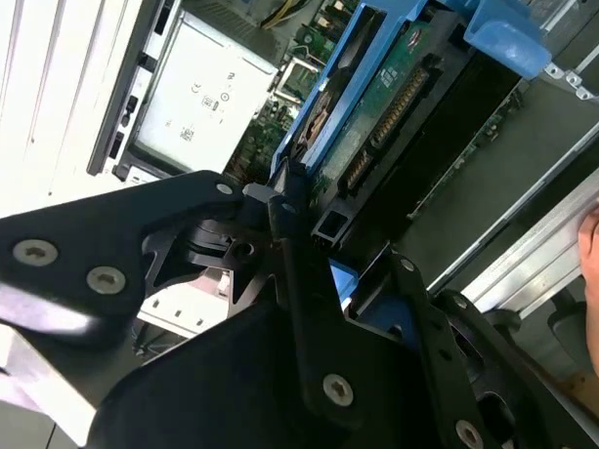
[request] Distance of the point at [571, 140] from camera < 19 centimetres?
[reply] No.
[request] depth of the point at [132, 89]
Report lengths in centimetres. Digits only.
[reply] 29.4
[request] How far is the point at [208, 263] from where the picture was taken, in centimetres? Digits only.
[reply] 10.8
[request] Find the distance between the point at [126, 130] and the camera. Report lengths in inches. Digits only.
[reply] 12.3
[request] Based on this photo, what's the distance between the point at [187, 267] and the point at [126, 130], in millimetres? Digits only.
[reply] 251
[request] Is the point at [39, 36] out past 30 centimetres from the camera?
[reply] Yes.
